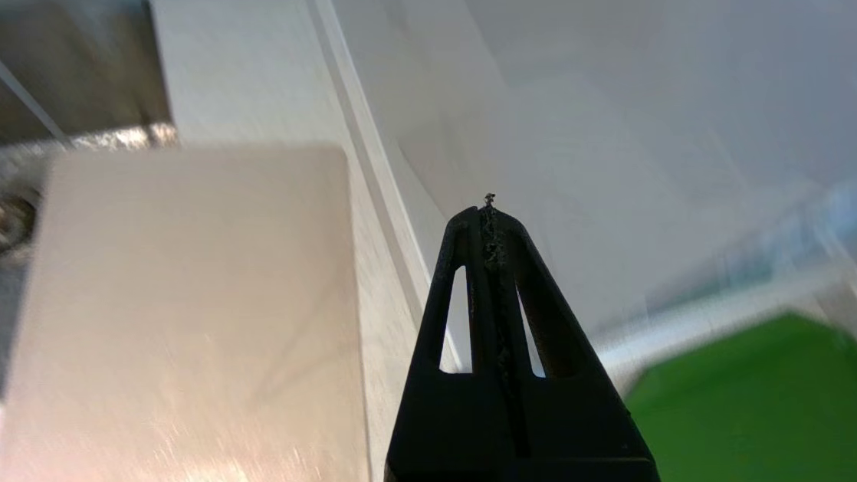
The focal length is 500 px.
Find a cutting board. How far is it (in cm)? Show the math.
Location: (183, 323)
Endpoints: (17, 335), (357, 325)
Span in pixels = √((357 - 17)² + (335 - 325)²) = 340 px
Actual span ≈ 25.8 cm
Distance from the camera = focal length · actual span / span in pixels = 500 · 25.8 / 340 = 37.9 cm
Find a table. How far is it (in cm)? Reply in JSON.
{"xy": [385, 286], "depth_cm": 44.4}
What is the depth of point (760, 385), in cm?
47.0
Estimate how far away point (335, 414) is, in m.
0.39
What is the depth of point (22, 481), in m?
0.34
